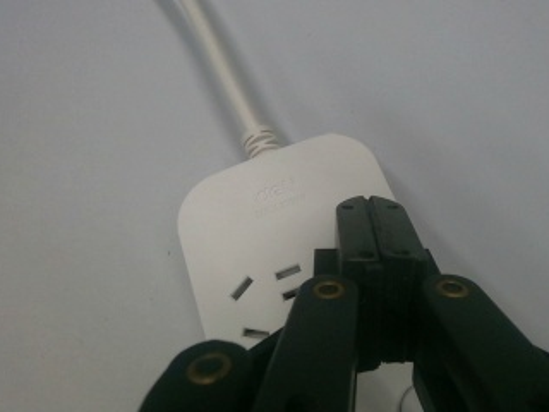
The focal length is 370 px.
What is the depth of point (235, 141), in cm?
16.2
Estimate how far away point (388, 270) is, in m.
0.074
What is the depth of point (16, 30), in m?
0.188
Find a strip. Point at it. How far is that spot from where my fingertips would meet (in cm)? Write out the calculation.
Where the fingertips would meet: pixel (354, 227), depth ≈ 11.2 cm
Strip: pixel (246, 232), depth ≈ 11.5 cm
Forward = object depth - fingertip depth = 11.5 - 11.2 = 0.3 cm
Right of the fingertips ≈ -3.3 cm
Down from the fingertips ≈ 0.2 cm
Total distance = √(forward² + right² + down²) = √(0.3² + (-3.3)² + 0.2²) = 3.3 cm
